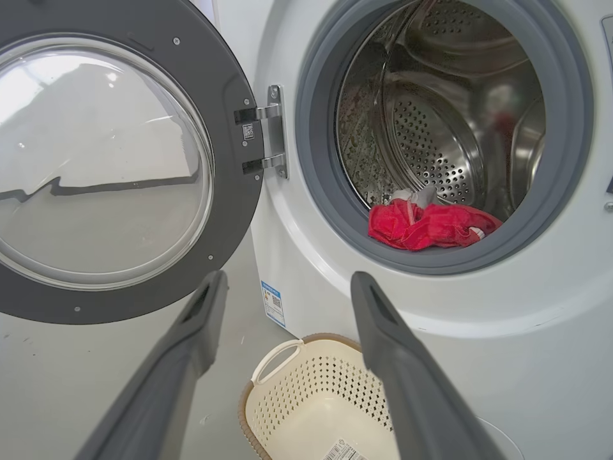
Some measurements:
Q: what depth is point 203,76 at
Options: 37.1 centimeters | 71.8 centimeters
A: 37.1 centimeters
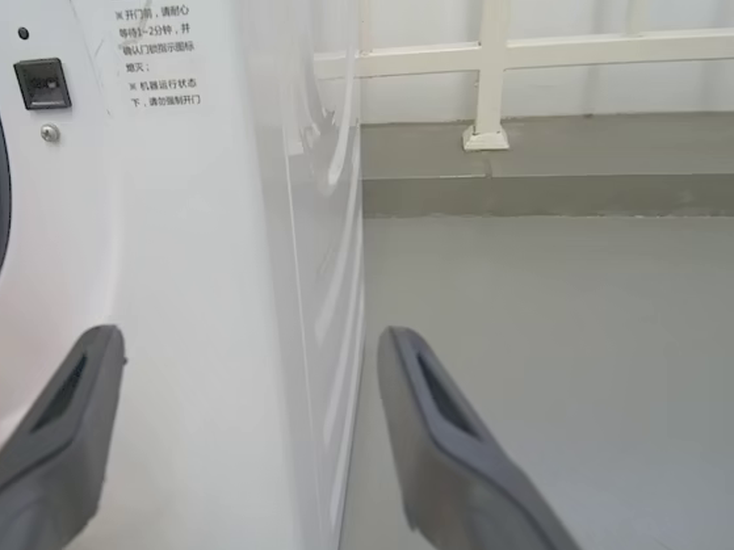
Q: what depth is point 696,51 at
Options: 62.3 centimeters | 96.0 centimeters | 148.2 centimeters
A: 96.0 centimeters
